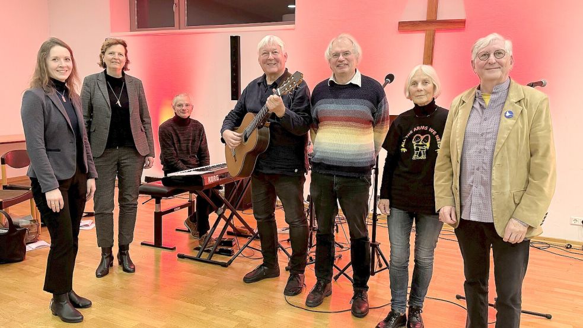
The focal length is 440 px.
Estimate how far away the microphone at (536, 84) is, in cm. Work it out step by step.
Edge pixels: (527, 86), (546, 81)
True size parallel to the image plane ≈ 10.8 cm
Size in pixels = √((546 − 527)² + (86 − 81)²) = 20 px
Depth = focal length × true size ÷ size in pixels = 440 × 10.8 ÷ 20 = 237.6 cm
